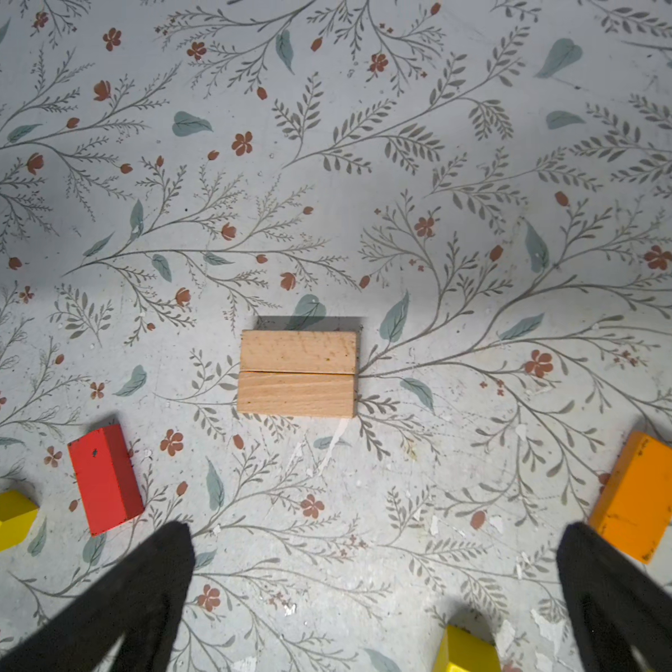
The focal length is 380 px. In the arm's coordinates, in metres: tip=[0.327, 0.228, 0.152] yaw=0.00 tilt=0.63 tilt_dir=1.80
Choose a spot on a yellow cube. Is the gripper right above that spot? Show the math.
Yellow cube: pixel (1, 516)
Spot straight below the gripper: (410, 449)
Gap right in the image ≈ -0.267 m
Gap up in the image ≈ -0.042 m
Image right, in the arm's axes = (cos(yaw), sin(yaw)) = (cos(0.00), sin(0.00)) = (1.000, 0.000)
Image up, in the arm's axes = (-sin(yaw), cos(yaw)) = (0.000, 1.000)
Move = gap right × image right + gap up × image up = -0.267 × (1.000, 0.000) + (-0.042) × (0.000, 1.000) = (-0.267, -0.042) m
Target = tip + move = (0.327, 0.228) + (-0.267, -0.042) = (0.060, 0.186) m
Length of the move = √((-0.267)² + (-0.042)²) = 0.270 m
Lined up (within 0.02 m)? 0.270 ≥ 0.02, so no
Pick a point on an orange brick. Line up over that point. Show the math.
Orange brick: pixel (654, 470)
Spot straight below the gripper: (410, 449)
Gap right in the image ≈ 0.131 m
Gap up in the image ≈ -0.006 m
Image right, in the arm's axes = (cos(yaw), sin(yaw)) = (cos(0.00), sin(0.00)) = (1.000, 0.000)
Image up, in the arm's axes = (-sin(yaw), cos(yaw)) = (0.000, 1.000)
Move = gap right × image right + gap up × image up = 0.131 × (1.000, 0.000) + (-0.006) × (0.000, 1.000) = (0.131, -0.006) m
Target = tip + move = (0.327, 0.228) + (0.131, -0.006) = (0.458, 0.222) m
Length of the move = √(0.131² + (-0.006)²) = 0.131 m
Lined up before moving (within 0.02 m)? 0.131 ≥ 0.02, so no
